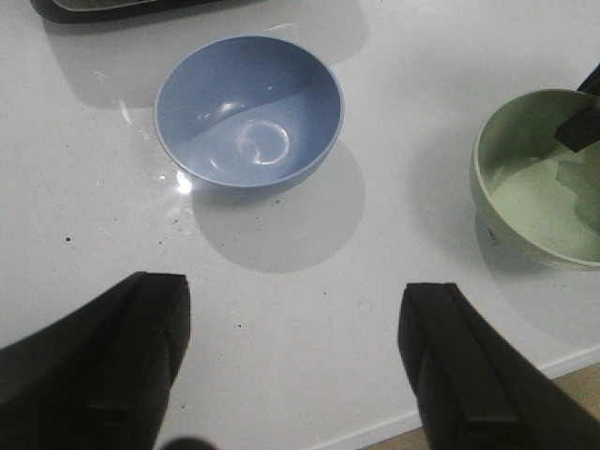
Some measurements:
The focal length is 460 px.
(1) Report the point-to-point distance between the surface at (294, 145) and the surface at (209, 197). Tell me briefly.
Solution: distance from the surface at (294, 145) to the surface at (209, 197) is roughly 8.0cm
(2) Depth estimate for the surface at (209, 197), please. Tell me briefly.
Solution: The surface at (209, 197) is at a depth of 36.0cm.
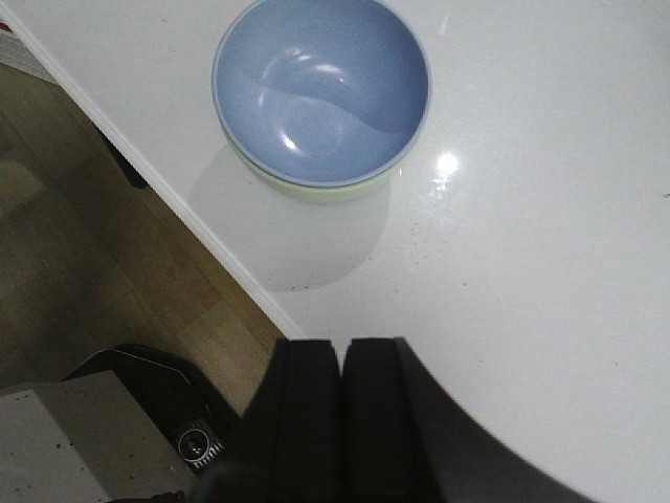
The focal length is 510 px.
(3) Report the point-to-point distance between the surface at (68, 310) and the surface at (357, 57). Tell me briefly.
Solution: distance from the surface at (68, 310) to the surface at (357, 57) is roughly 97.0cm
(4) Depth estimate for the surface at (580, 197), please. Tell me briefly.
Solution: The surface at (580, 197) is at a depth of 37.9cm.
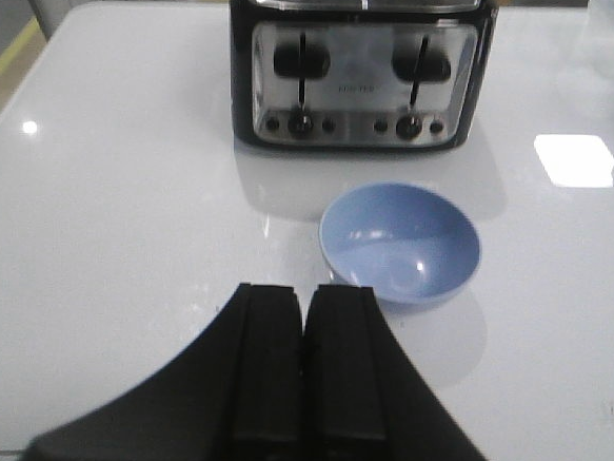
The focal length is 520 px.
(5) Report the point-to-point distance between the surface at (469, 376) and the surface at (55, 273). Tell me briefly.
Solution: distance from the surface at (469, 376) to the surface at (55, 273) is roughly 36.4cm
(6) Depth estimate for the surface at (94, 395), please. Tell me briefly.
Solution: The surface at (94, 395) is at a depth of 39.3cm.
